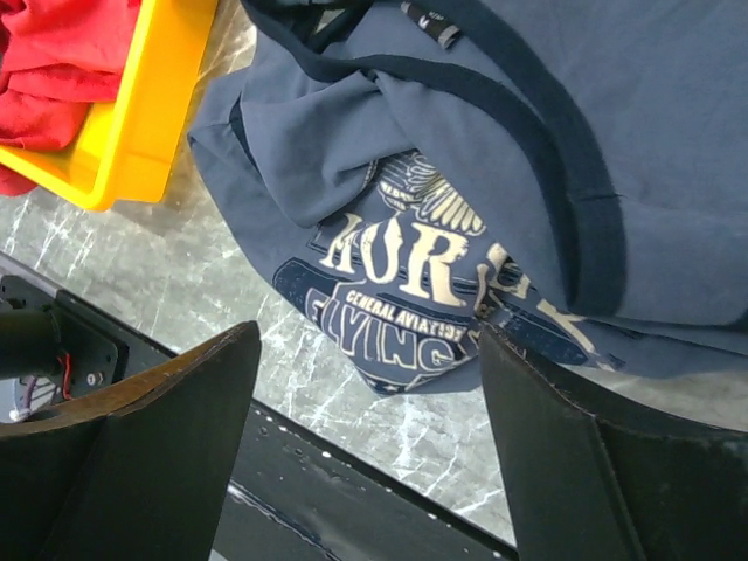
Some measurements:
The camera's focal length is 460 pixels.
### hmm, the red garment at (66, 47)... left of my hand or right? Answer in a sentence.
To line up with the red garment at (66, 47), the gripper must shift left.

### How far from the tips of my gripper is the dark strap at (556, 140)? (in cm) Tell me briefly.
The dark strap at (556, 140) lies roughly 11.8cm from the fingertips.

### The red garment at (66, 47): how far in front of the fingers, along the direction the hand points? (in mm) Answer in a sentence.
Projected onto the approach axis, the distance from the fingertips to the red garment at (66, 47) comes to 294mm.

